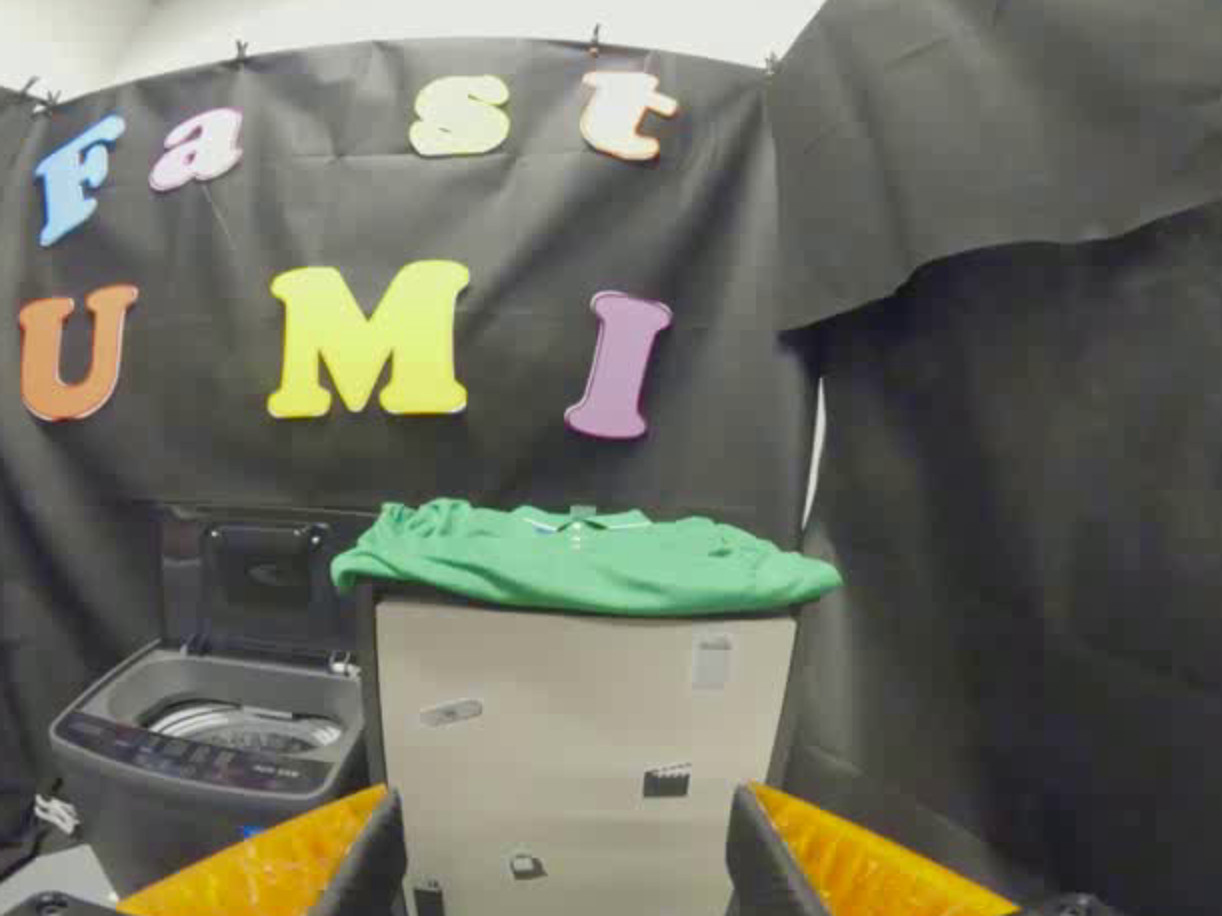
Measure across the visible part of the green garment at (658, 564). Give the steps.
Real size: about 40.2 cm
Opposite edges: (354, 545), (839, 576)
Size in the image = sqrt((839 - 354)^2 + (576 - 545)^2) = 486 px
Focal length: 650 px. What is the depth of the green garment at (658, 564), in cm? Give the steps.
Distance from the camera = focal length * real size / size in the image = 650 * 40.2 / 486 = 53.8 cm
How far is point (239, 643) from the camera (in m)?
0.80
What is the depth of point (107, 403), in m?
0.98
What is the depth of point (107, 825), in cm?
54.2
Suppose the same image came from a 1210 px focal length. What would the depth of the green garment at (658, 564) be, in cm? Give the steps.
Distance from the camera = focal length * real size / size in the image = 1210 * 40.2 / 486 = 100.1 cm
